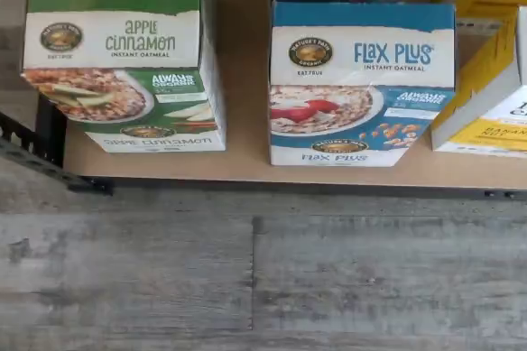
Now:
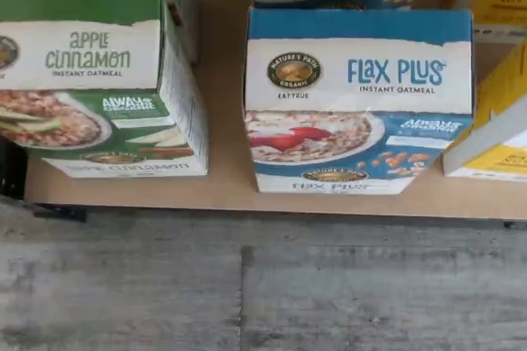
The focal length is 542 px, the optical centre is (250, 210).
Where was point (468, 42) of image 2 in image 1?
[452, 30]
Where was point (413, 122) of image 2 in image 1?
[407, 94]
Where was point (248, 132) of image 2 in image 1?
[271, 104]
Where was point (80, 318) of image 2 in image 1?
[109, 281]
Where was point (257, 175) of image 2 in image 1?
[272, 147]
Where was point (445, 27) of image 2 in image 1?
[433, 18]
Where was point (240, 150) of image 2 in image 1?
[254, 128]
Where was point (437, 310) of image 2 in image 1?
[426, 272]
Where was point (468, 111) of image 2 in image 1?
[451, 85]
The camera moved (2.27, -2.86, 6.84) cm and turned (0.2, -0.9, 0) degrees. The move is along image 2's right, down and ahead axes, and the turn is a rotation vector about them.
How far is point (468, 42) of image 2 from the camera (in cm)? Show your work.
In image 1: (452, 30)
Lens distortion: small
Without the rotation = (452, 30) rotated by (-0.2, 0.9, 0) degrees = (462, 31)
Shift in y = 31 - 42 = -11 px
Pixels from centre = 31 - 210 = -179 px
Depth = (focal length × move down - pixels from centre × move ahead) / shift = (542 × (-2.86) - (-179) × 6.84) / (-11) = (-1550.12 - (-1224.36)) / (-11) = -325.76 / (-11) = 29.6 cm
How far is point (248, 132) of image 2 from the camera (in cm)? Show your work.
In image 1: (271, 104)
Lens distortion: small
Without the rotation = (271, 104) rotated by (-0.2, 0.9, 0) degrees = (280, 106)
Shift in x = 280 - 248 = 32 px
Pixels from centre = 280 - 250 = 30 px
Depth = (focal length × move right - pixels from centre × move ahead) / shift = (542 × 2.27 - 30 × 6.84) / 32 = (1230.34 - 205.2) / 32 = 1025.14 / 32 = 32.0 cm
